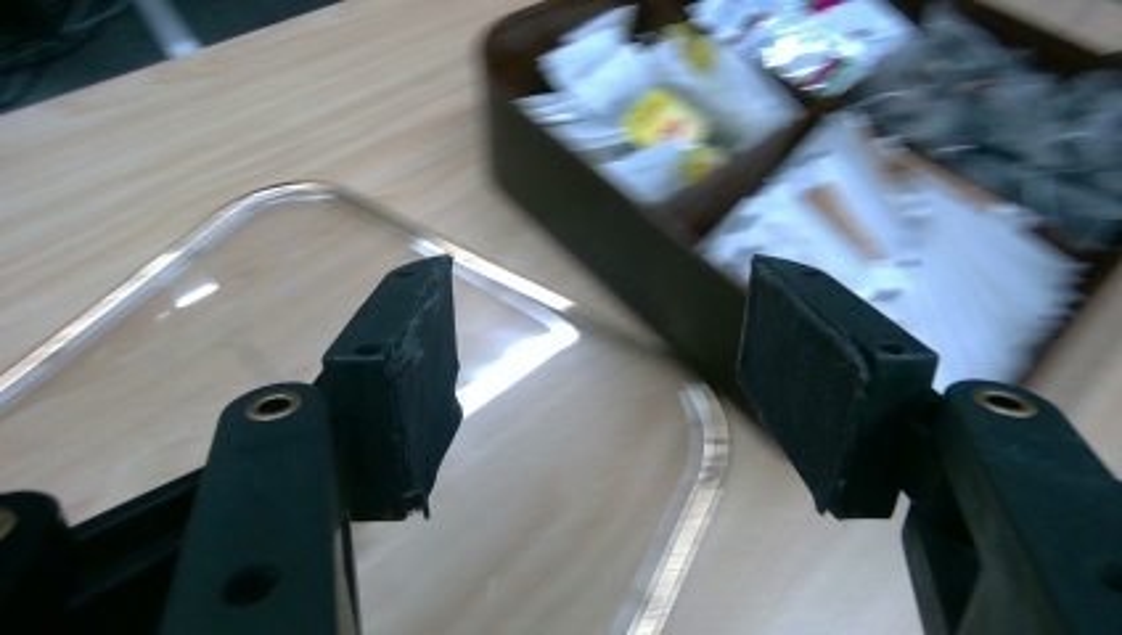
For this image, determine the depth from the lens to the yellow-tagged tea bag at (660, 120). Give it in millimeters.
around 255 millimeters

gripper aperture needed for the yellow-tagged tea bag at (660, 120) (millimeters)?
around 33 millimeters

